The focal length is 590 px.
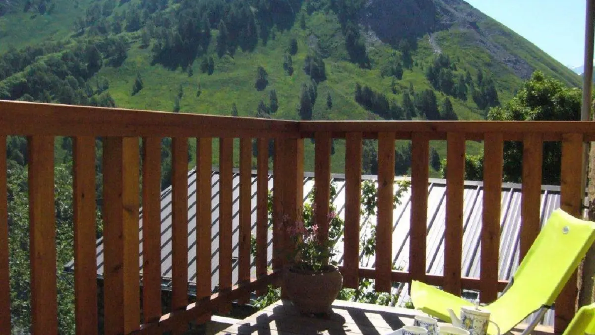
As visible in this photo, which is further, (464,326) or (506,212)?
(506,212)

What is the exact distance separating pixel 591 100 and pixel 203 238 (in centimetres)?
398

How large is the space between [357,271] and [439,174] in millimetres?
42340

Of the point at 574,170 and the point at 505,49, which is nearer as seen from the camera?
the point at 574,170

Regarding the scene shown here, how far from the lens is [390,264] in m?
3.51

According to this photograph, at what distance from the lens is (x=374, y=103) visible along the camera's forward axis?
59344 mm

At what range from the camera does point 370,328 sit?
122 inches

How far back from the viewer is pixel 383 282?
3543 millimetres

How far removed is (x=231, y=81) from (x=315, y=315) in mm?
60991

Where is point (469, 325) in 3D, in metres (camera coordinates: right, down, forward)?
(0.60, 0.55, 2.04)

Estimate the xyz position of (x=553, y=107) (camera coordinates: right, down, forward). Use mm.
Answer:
(12510, -2936, 28891)

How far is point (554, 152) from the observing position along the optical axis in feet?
76.0

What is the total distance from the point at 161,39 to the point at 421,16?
3327 cm

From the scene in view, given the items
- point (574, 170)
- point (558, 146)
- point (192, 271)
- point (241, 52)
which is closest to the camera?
point (574, 170)

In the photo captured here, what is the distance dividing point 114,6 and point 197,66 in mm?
16370

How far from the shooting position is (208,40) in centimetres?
7025

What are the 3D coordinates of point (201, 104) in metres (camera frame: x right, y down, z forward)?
(-9.51, -6.19, 58.53)

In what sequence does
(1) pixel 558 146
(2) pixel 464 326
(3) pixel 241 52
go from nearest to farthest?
(2) pixel 464 326
(1) pixel 558 146
(3) pixel 241 52

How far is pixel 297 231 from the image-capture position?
3.36m

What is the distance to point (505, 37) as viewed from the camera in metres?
78.3

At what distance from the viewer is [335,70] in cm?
6631

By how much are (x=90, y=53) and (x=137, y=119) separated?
64.7 m

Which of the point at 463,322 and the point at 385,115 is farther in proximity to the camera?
the point at 385,115
